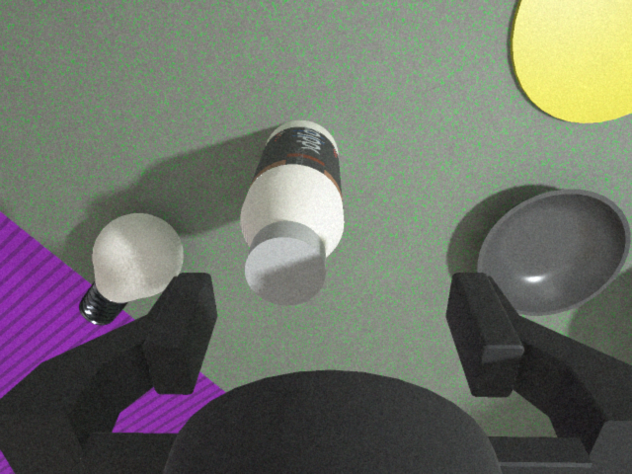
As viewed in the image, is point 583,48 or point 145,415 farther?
point 145,415

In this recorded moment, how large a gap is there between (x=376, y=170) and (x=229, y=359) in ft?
0.64

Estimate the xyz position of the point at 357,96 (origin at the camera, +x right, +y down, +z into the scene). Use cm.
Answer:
(2.4, -8.2, 26.5)

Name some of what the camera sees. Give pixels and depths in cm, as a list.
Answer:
- bottle [292, 213]: 17.7 cm
- bowl [556, 250]: 30.7 cm
- coaster [575, 57]: 24.9 cm
- bulb [130, 265]: 26.2 cm

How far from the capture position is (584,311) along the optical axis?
33.6 cm

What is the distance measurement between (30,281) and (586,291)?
1601mm

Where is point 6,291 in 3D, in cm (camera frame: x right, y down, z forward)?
(-101.1, 17.9, 148.0)

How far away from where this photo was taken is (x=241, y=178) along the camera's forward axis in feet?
0.95

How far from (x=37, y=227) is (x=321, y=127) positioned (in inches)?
8.13

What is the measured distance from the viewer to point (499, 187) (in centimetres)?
29.0

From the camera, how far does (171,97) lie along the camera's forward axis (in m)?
0.27

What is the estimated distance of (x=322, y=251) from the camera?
16.9 centimetres

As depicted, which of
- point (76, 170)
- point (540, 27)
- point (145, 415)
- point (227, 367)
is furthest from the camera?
point (145, 415)

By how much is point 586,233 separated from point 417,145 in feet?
0.42

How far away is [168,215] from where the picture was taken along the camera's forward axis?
0.998 feet

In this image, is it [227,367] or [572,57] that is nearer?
[572,57]

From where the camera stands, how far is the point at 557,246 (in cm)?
30.6

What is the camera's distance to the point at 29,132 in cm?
27.8
